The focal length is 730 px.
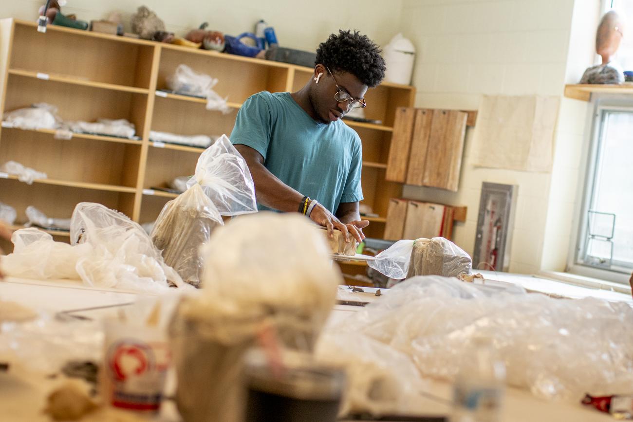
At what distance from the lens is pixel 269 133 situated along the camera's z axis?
267cm

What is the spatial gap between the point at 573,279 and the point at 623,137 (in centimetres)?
88

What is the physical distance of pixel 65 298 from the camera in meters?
1.51

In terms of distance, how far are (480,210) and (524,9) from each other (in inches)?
49.8

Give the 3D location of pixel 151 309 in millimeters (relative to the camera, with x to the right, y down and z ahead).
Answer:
(-209, 125, 927)

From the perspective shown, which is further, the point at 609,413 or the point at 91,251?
the point at 91,251

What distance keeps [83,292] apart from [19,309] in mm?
528

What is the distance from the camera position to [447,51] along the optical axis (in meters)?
5.05

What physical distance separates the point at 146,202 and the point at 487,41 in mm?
2513

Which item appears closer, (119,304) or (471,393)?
(471,393)

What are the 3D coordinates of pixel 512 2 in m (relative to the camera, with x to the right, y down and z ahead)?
(1.23, -1.31, 4.60)

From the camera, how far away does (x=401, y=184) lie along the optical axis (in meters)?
5.41

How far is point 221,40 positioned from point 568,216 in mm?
2428

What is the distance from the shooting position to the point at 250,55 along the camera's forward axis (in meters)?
4.89

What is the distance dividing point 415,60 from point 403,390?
4.65 metres

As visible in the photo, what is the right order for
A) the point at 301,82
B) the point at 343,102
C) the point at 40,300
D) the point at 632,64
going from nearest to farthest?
the point at 40,300 < the point at 343,102 < the point at 632,64 < the point at 301,82

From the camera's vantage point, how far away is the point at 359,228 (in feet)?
8.11

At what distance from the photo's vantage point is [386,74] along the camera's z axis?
17.1 feet

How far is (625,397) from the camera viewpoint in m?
1.18

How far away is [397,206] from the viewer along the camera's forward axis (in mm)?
5086

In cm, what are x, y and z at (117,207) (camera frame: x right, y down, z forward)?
(-136, -3, 500)

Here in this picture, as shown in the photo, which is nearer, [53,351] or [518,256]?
[53,351]

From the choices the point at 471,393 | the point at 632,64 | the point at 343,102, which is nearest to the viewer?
the point at 471,393
